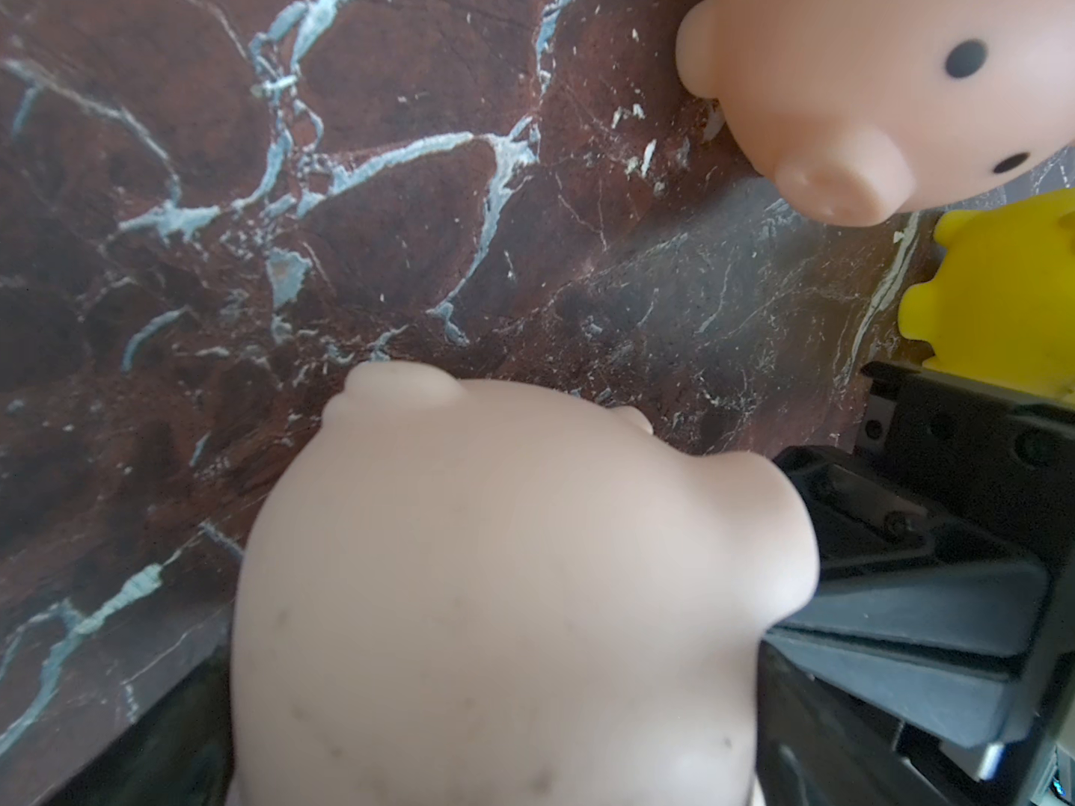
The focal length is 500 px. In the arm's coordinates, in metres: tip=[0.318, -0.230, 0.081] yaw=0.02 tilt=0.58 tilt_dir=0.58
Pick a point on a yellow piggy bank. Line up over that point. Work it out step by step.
Yellow piggy bank: at (1062, 307)
Going straight down, the gripper lands at: (490, 663)
Gap right in the image ≈ 0.287 m
Gap up in the image ≈ 0.056 m
Image right, in the arm's axes = (cos(yaw), sin(yaw)) = (cos(0.02), sin(0.02)) = (1.000, 0.020)
Image up, in the arm's axes = (-sin(yaw), cos(yaw)) = (-0.020, 1.000)
Move = gap right × image right + gap up × image up = 0.287 × (1.000, 0.020) + 0.056 × (-0.020, 1.000) = (0.286, 0.062) m
Target = tip + move = (0.318, -0.230) + (0.286, 0.062) = (0.604, -0.168) m
Length of the move = √(0.286² + 0.062²) = 0.293 m
Already lined up (within 0.02 m)? 0.293 ≥ 0.02, so no
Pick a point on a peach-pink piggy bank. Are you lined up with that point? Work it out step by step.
Peach-pink piggy bank: at (903, 64)
Going straight down, the gripper lands at: (490, 663)
Gap right in the image ≈ 0.104 m
Gap up in the image ≈ 0.113 m
Image right, in the arm's axes = (cos(yaw), sin(yaw)) = (cos(0.02), sin(0.02)) = (1.000, 0.020)
Image up, in the arm's axes = (-sin(yaw), cos(yaw)) = (-0.020, 1.000)
Move = gap right × image right + gap up × image up = 0.104 × (1.000, 0.020) + 0.113 × (-0.020, 1.000) = (0.102, 0.115) m
Target = tip + move = (0.318, -0.230) + (0.102, 0.115) = (0.420, -0.115) m
Length of the move = √(0.102² + 0.115²) = 0.154 m
Lined up (within 0.02 m)? 0.154 ≥ 0.02, so no
